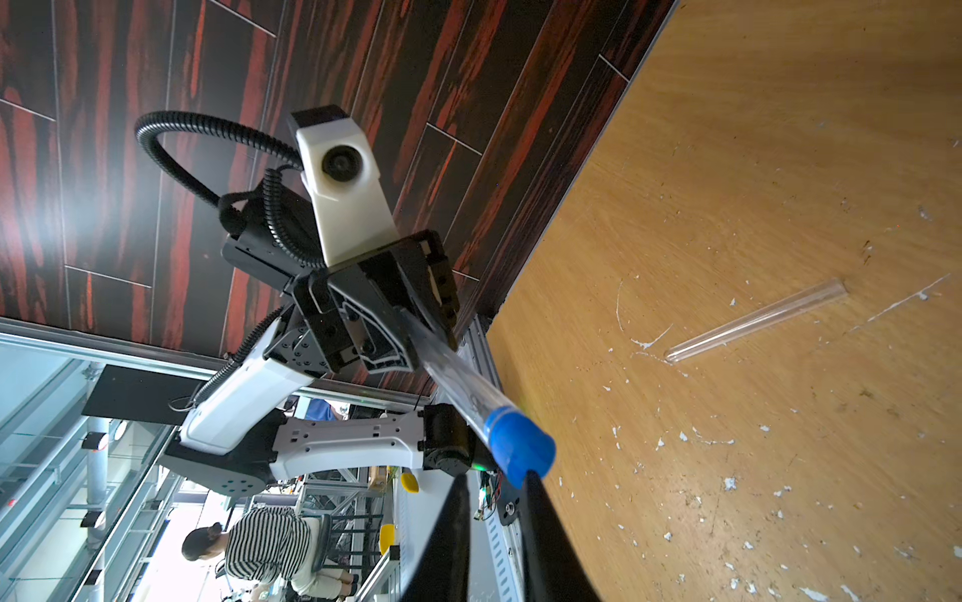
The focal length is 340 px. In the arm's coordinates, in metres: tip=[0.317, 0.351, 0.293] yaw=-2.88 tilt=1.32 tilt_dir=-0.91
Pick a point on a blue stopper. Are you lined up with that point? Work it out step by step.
Blue stopper: pixel (522, 446)
Going straight down, the gripper lands at: (857, 536)
Offset right in the picture ≈ -0.002 m
Offset up in the picture ≈ 0.014 m
Picture right, in the arm's axes = (cos(yaw), sin(yaw)) = (cos(-2.88), sin(-2.88)) = (-0.966, -0.259)
Picture up, in the arm's axes = (-sin(yaw), cos(yaw)) = (0.259, -0.966)
Move = offset right × picture right + offset up × picture up = -0.002 × (-0.966, -0.259) + 0.014 × (0.259, -0.966) = (0.006, -0.013) m
Target = tip + move = (0.317, 0.351) + (0.006, -0.013) = (0.323, 0.338) m
Length of the move = √(0.006² + (-0.013)²) = 0.014 m
Lined up (within 0.02 m)? 0.014 < 0.02, so yes
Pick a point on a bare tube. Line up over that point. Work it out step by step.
Bare tube: pixel (829, 291)
Going straight down, the gripper lands at: (857, 536)
Offset right in the picture ≈ 0.059 m, after correcting for the viewing angle (in raw pixels, the point is left of the landing spot)
Offset up in the picture ≈ 0.146 m
Picture right, in the arm's axes = (cos(yaw), sin(yaw)) = (cos(-2.88), sin(-2.88)) = (-0.966, -0.259)
Picture up, in the arm's axes = (-sin(yaw), cos(yaw)) = (0.259, -0.966)
Move = offset right × picture right + offset up × picture up = 0.059 × (-0.966, -0.259) + 0.146 × (0.259, -0.966) = (-0.019, -0.156) m
Target = tip + move = (0.317, 0.351) + (-0.019, -0.156) = (0.298, 0.195) m
Length of the move = √((-0.019)² + (-0.156)²) = 0.157 m
Lined up already (within 0.02 m)? 0.157 ≥ 0.02, so no
